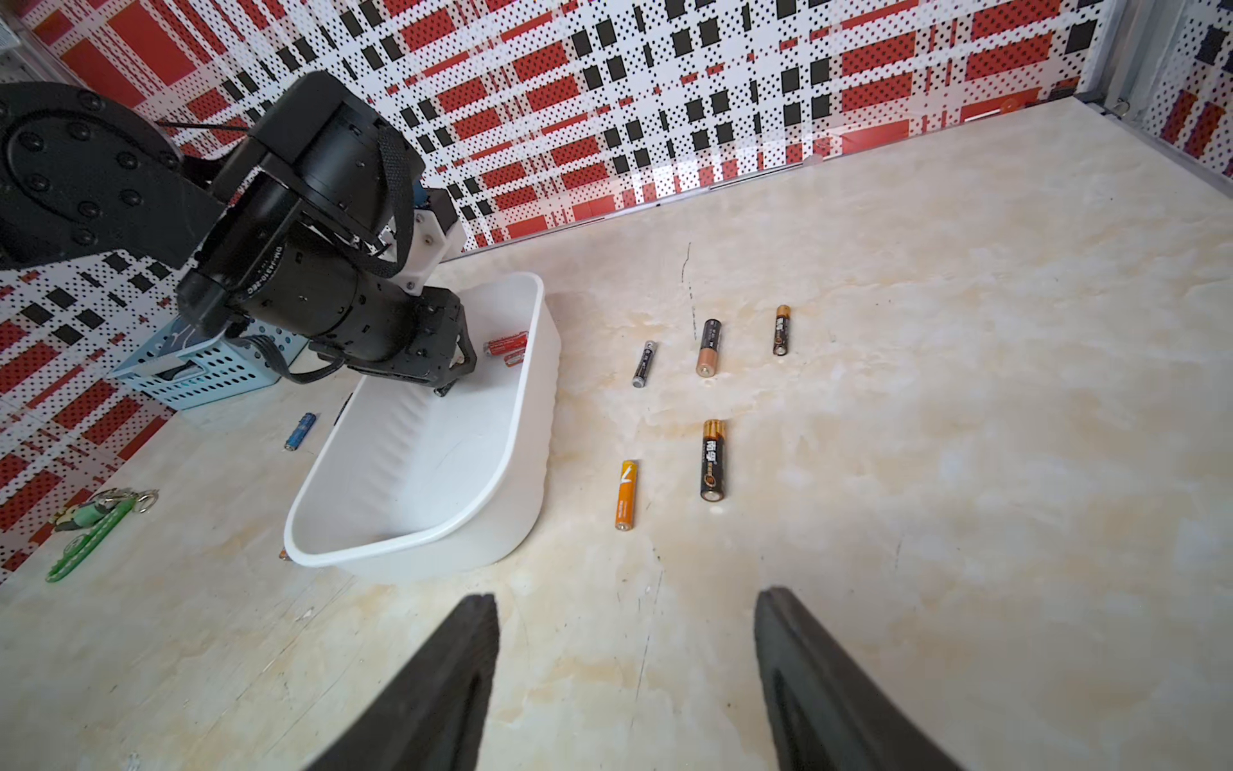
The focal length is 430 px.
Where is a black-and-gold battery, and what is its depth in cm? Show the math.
Position in the image: (713, 429)
Edges: (712, 501), (714, 419)
Apparent size = √((714 − 712)² + (501 − 419)²) = 82 px
Real size ≈ 5.1 cm
Distance = focal length × real size ÷ apparent size = 430 × 5.1 ÷ 82 = 26.7 cm
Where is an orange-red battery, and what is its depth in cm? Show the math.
Position in the image: (631, 464)
Edges: (623, 531), (629, 461)
Apparent size = √((629 − 623)² + (531 − 461)²) = 70 px
Real size ≈ 4.3 cm
Distance = focal length × real size ÷ apparent size = 430 × 4.3 ÷ 70 = 26.4 cm
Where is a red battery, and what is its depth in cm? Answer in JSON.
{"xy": [498, 346], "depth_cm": 42.6}
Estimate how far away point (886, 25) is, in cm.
44.8
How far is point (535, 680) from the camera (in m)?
0.226
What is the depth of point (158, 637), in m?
0.336
